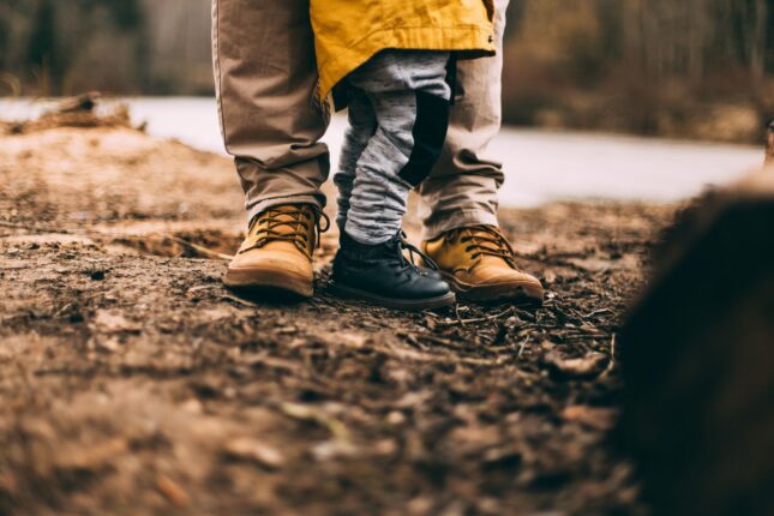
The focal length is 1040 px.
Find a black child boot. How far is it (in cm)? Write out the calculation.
Location: (387, 276)
Edges: (335, 258), (455, 300)
Size in pixels = √((455 − 335)² + (300 − 258)²) = 127 px
True size ≈ 15.4 cm
Distance = focal length × true size ÷ size in pixels = 1040 × 15.4 ÷ 127 = 126.1 cm
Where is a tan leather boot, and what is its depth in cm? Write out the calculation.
Location: (481, 265)
Edges: (427, 240), (541, 298)
Size in pixels = √((541 − 427)² + (298 − 240)²) = 128 px
True size ≈ 16.7 cm
Distance = focal length × true size ÷ size in pixels = 1040 × 16.7 ÷ 128 = 135.7 cm
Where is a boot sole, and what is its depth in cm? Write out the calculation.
Location: (395, 301)
Edges: (334, 291), (456, 301)
Size in pixels = √((456 − 334)² + (301 − 291)²) = 122 px
True size ≈ 14.9 cm
Distance = focal length × true size ÷ size in pixels = 1040 × 14.9 ÷ 122 = 127.0 cm
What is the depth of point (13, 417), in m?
0.933
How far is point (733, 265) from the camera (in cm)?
82.8
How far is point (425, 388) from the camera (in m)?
1.025
